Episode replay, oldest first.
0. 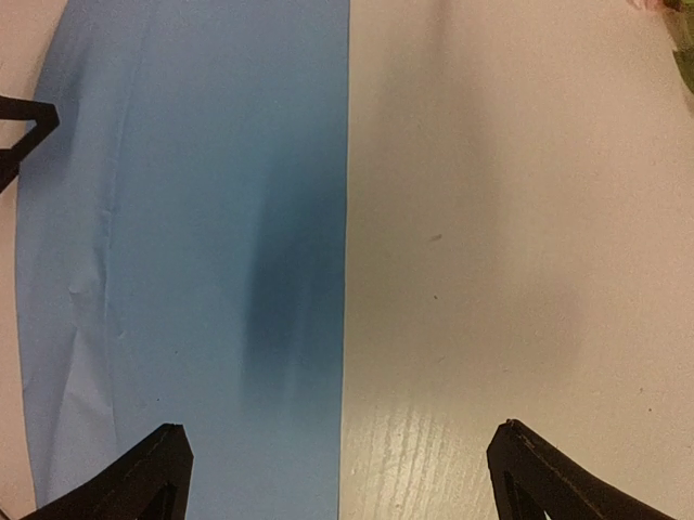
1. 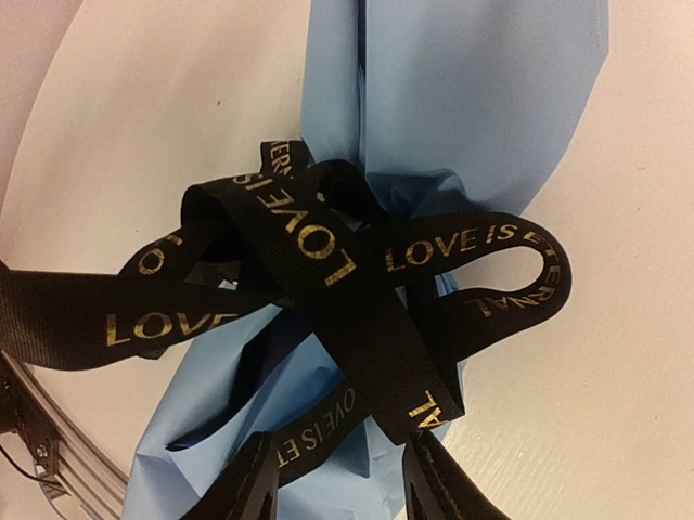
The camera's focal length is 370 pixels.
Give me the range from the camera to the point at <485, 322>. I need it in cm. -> 11.4 centimeters
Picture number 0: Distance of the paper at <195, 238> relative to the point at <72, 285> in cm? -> 10.9 centimeters
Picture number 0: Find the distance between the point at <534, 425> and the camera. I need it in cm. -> 13.8 centimeters
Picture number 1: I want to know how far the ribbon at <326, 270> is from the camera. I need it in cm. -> 9.9 centimeters
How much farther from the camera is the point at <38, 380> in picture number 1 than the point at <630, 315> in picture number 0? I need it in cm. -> 18.5 centimeters
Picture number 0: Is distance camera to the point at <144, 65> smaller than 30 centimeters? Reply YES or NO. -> YES
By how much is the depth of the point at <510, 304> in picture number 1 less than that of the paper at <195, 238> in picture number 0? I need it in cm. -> 6.2 centimeters
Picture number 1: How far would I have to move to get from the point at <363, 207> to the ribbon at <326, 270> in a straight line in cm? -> 4.1 centimeters
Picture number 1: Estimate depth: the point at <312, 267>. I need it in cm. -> 9.8 centimeters
